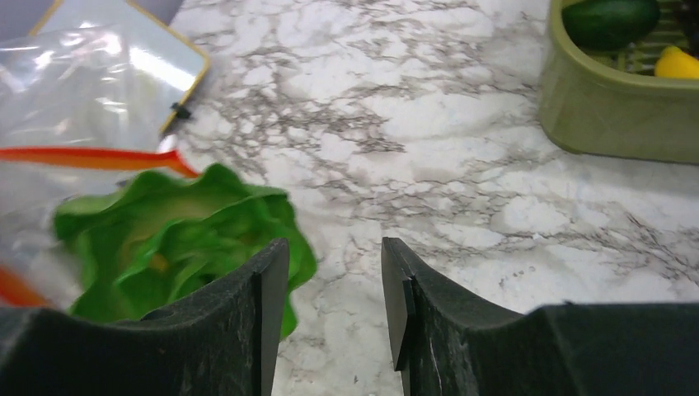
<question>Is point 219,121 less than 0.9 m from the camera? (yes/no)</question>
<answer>Yes</answer>
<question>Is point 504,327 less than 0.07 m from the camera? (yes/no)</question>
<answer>Yes</answer>
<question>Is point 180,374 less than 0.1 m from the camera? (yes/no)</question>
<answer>Yes</answer>
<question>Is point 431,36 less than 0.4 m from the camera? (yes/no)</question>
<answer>No</answer>
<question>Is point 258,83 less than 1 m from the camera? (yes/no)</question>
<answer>Yes</answer>
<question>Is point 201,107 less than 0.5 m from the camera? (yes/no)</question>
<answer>No</answer>
